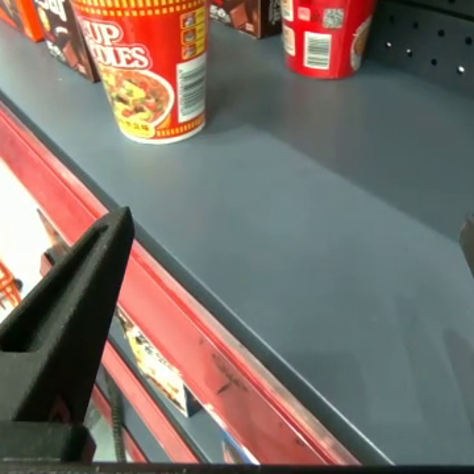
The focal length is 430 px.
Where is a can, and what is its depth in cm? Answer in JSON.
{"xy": [325, 24], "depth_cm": 37.0}
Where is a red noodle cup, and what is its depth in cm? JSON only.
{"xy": [144, 33], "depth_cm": 26.5}
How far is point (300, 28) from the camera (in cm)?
37.9
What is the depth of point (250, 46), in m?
0.456
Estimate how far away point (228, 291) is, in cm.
23.6
